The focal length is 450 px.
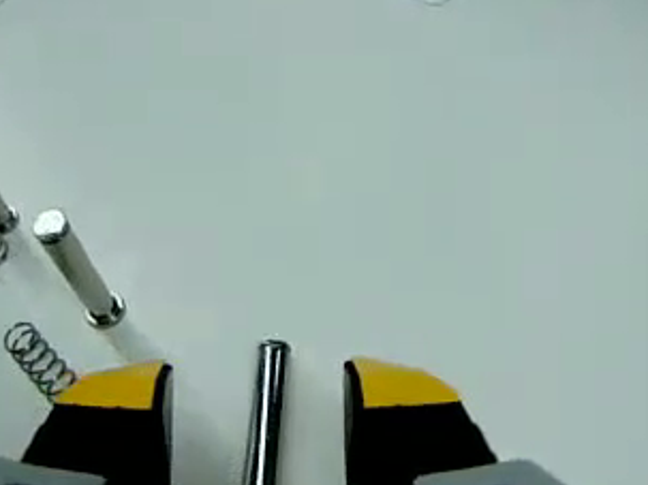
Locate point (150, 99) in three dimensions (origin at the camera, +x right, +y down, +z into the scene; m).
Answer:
(-0.105, -0.085, 0.249)

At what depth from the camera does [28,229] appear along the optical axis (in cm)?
18.6

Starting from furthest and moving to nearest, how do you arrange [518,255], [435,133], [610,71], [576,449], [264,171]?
1. [610,71]
2. [435,133]
3. [264,171]
4. [518,255]
5. [576,449]

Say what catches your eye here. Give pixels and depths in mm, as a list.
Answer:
- silvery metal pin (264, 436): 135 mm

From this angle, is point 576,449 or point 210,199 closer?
point 576,449

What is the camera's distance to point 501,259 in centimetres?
19.2

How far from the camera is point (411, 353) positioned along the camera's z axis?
16.6cm

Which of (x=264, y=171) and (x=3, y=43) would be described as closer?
(x=264, y=171)

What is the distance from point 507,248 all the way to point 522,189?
4.1 centimetres

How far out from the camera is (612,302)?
0.18 metres

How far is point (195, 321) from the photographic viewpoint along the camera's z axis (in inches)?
6.65

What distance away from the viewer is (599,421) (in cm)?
14.6

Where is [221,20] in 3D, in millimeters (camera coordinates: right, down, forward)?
(-78, -172, 313)

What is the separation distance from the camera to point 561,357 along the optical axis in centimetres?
16.3

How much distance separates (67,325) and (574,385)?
0.670 feet

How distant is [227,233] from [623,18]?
0.48 m

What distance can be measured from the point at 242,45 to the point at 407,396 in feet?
0.88

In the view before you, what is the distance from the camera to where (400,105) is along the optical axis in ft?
0.83
